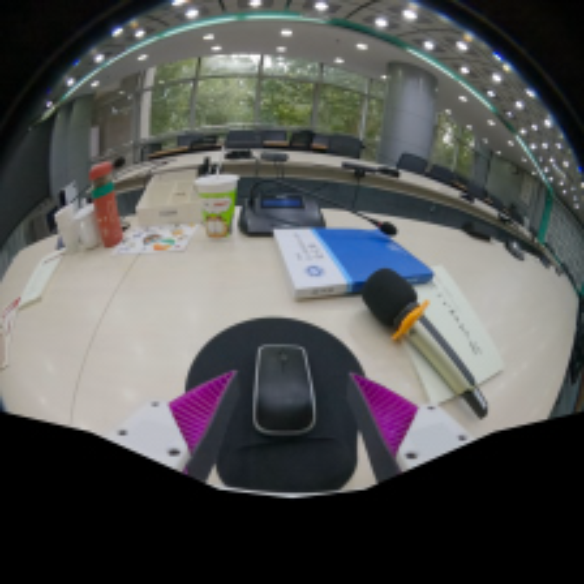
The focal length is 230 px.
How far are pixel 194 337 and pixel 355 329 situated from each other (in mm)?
224

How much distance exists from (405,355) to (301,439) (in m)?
0.185

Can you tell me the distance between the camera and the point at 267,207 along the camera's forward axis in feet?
1.743

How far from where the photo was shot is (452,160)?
4.761 meters

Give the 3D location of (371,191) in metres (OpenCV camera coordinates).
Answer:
(0.905, -1.141, 2.330)

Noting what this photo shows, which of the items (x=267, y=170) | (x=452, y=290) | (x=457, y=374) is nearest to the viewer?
(x=457, y=374)

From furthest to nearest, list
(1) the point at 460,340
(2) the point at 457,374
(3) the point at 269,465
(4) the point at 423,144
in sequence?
(4) the point at 423,144, (1) the point at 460,340, (2) the point at 457,374, (3) the point at 269,465

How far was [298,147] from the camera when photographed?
8.007 feet

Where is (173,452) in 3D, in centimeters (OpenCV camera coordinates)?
(-4.6, 6.2, 6.1)

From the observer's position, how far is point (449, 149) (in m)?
4.516

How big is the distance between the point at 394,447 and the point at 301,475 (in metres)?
0.135

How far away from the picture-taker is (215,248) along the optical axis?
1.473ft

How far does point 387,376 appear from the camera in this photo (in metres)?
0.258

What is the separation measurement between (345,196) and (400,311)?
7.001 ft

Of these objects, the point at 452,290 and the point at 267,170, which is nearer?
the point at 452,290

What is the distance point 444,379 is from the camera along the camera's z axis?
0.773 ft

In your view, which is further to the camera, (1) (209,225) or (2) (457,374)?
(1) (209,225)

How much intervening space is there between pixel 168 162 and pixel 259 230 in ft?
5.603

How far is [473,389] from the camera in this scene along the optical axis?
7.77 inches

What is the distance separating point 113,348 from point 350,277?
0.384 meters

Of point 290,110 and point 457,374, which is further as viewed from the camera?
point 290,110

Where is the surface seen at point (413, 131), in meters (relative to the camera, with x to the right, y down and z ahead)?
(2.050, -2.708, 2.711)

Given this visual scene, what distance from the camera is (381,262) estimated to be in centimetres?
41.3
